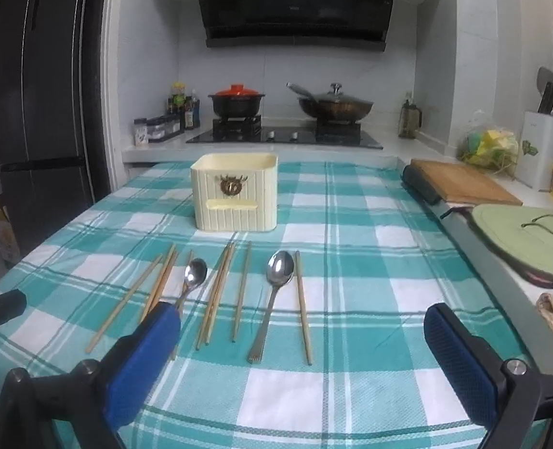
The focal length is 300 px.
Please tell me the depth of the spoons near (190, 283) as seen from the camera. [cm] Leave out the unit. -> 40.4
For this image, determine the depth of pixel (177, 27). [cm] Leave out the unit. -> 126.6
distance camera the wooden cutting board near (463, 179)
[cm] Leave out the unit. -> 63.4
